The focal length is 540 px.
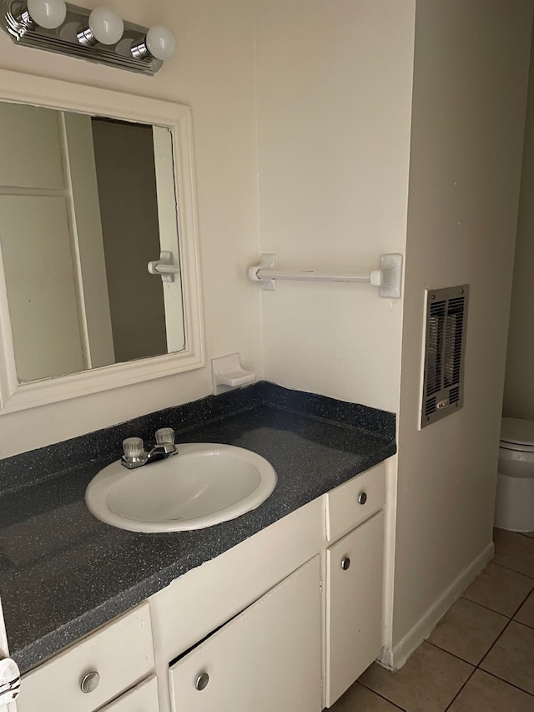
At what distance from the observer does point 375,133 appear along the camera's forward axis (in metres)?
1.41

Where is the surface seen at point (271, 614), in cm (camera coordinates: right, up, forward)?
(1, -58, 122)

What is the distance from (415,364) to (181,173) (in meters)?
0.84

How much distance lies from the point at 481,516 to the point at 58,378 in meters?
1.63

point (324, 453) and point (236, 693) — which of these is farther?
point (324, 453)

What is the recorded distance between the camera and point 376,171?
1427 millimetres

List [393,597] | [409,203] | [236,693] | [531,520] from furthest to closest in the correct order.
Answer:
[531,520] → [393,597] → [409,203] → [236,693]

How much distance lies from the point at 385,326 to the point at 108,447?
81 centimetres

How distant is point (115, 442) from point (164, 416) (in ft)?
0.55

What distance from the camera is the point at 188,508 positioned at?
1373 mm

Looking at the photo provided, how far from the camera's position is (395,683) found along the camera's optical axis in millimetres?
1646

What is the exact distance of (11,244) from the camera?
47.9 inches

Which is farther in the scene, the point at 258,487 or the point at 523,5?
the point at 523,5

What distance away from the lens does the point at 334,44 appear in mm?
1454

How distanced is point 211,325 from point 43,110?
72 cm

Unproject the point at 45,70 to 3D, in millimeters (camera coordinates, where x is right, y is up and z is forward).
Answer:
(-497, 640, 1218)

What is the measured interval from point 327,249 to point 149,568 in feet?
3.31

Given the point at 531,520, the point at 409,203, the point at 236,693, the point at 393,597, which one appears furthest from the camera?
the point at 531,520

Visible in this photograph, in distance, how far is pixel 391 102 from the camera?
1361 millimetres

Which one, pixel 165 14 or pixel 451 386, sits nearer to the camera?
pixel 165 14

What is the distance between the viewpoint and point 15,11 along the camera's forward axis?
112 centimetres

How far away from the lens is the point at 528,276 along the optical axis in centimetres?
262

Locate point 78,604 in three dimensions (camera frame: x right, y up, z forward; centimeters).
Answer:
(-30, -40, 87)
